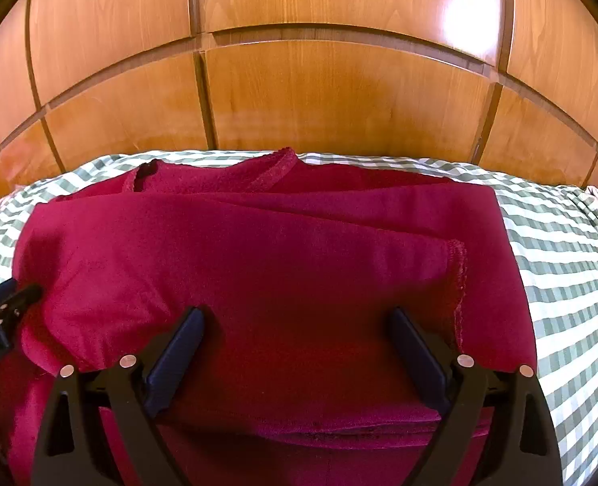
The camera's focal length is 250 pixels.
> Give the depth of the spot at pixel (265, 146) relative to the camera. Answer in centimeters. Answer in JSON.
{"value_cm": 30.9}
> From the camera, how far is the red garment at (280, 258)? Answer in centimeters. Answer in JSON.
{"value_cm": 11.4}
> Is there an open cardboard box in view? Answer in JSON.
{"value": false}
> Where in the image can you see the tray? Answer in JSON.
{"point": null}
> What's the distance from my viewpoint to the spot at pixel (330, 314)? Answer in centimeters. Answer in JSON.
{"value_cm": 10.2}
